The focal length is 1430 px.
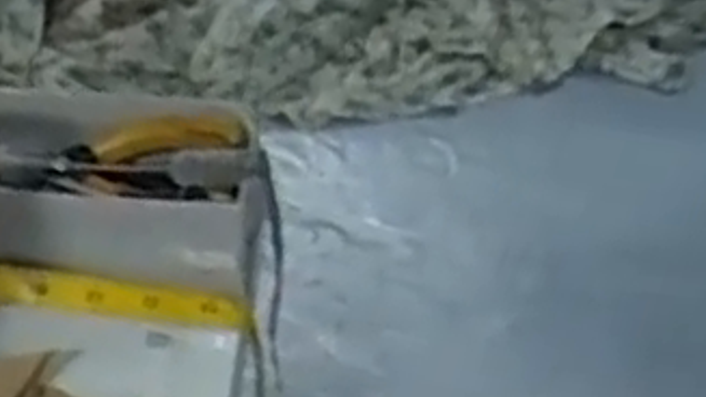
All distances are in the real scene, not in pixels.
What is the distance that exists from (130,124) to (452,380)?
1.350 m

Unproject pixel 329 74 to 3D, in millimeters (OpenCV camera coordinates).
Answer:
(-44, -231, 2692)

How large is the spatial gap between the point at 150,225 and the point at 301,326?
4.370 feet

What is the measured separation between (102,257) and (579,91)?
220.8cm

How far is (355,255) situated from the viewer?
213.5cm

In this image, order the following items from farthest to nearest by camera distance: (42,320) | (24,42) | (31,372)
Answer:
(24,42), (42,320), (31,372)

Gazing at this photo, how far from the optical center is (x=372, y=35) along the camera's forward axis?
2806mm

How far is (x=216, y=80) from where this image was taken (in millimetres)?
2566

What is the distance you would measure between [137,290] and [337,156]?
6.106 ft

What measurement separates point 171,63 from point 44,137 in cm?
188.9

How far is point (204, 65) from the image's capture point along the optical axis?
101.65 inches

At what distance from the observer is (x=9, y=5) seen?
2451 millimetres

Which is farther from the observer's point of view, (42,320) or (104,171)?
(104,171)

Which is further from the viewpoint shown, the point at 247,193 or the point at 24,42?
the point at 24,42

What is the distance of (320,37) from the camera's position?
271.9 cm

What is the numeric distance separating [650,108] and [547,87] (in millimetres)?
203

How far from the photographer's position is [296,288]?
2015mm

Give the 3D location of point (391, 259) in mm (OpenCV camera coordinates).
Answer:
(59, 93, 2171)

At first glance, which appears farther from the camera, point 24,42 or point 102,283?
point 24,42

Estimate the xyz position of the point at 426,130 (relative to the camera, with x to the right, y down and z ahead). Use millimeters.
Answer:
(134, -124, 2632)

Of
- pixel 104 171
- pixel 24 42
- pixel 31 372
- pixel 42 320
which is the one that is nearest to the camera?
pixel 31 372

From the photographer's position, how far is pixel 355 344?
6.444 feet

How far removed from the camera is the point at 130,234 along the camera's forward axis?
634 millimetres
